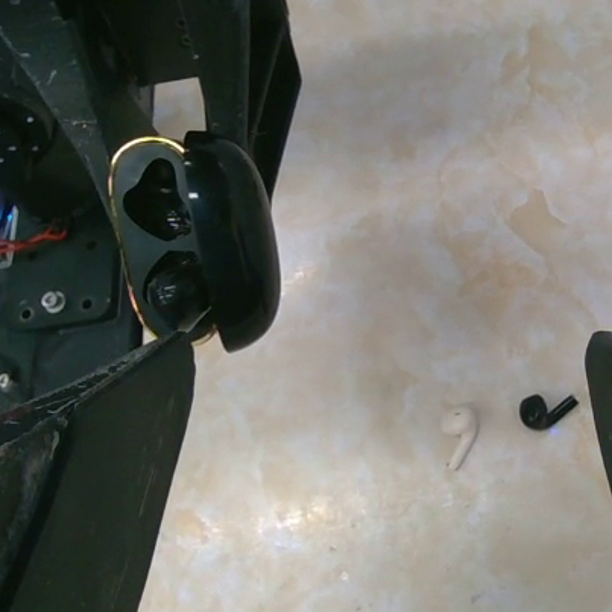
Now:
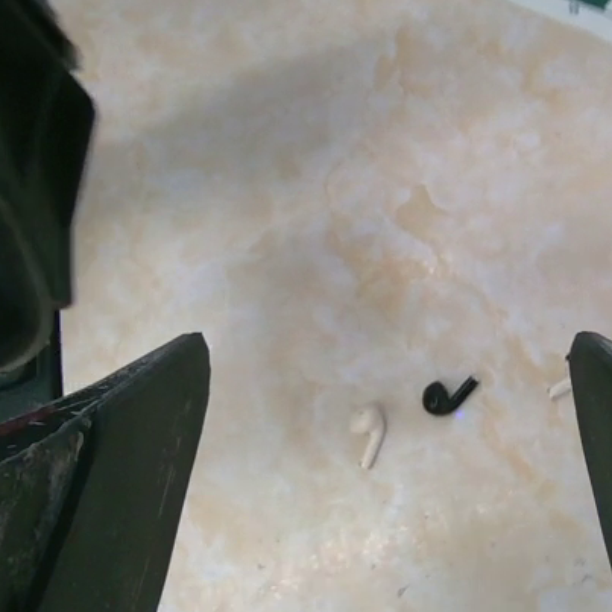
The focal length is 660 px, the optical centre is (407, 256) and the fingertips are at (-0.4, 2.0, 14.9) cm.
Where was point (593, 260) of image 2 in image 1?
out of view
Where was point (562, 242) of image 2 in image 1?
out of view
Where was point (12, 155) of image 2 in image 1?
[248, 117]
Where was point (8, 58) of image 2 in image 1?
[256, 16]
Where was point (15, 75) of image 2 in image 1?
[252, 33]
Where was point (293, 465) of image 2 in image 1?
[378, 453]
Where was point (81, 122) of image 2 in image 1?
[290, 87]
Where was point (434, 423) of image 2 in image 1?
[527, 435]
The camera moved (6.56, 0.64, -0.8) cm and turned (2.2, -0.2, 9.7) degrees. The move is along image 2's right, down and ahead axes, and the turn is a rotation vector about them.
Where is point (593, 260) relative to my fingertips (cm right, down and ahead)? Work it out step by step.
In image 1: out of view, so can't triangulate
Depth: about 36.4 cm
Right of the camera = (x - centre x) * depth / focal length = (593 - 407) * 36.4 / 660 = 10.3 cm
Down from the camera = (y - centre y) * depth / focal length = (260 - 256) * 36.4 / 660 = 0.2 cm
Offset = (right, down, depth) - fingertips = (10.3, 0.2, 36.4) - (-0.4, 2.0, 14.9) = (10.7, -1.8, 21.5) cm
Would the fingertips close on that exact spot? no
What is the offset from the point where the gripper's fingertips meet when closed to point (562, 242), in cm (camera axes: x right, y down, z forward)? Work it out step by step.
In image 1: out of view, so can't triangulate
Depth: about 37.2 cm
Right of the camera = (x - centre x) * depth / focal length = (562 - 407) * 37.2 / 660 = 8.7 cm
Down from the camera = (y - centre y) * depth / focal length = (242 - 256) * 37.2 / 660 = -0.8 cm
Offset = (right, down, depth) - fingertips = (8.7, -0.8, 37.2) - (-0.4, 2.0, 14.9) = (9.1, -2.8, 22.3) cm
Would the fingertips close on that exact spot? no
